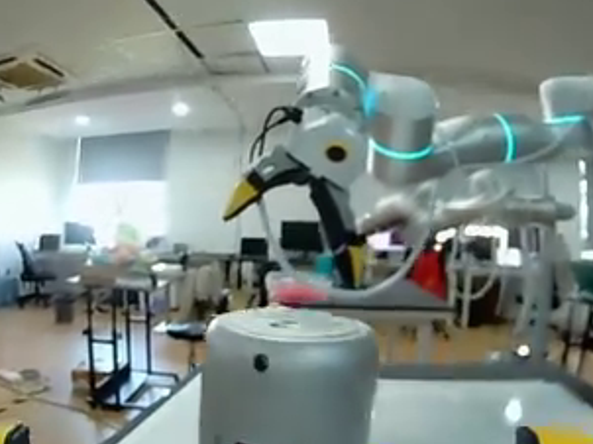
The distance between the camera and the spot at pixel x=330, y=221 comes out to 0.5 m.
The spot at pixel x=307, y=230 is more remote from the camera than the spot at pixel x=6, y=421 by 3.1 m.
Between the spot at pixel x=144, y=0 and the spot at pixel x=330, y=69, the one lying at greater depth is the spot at pixel x=144, y=0.
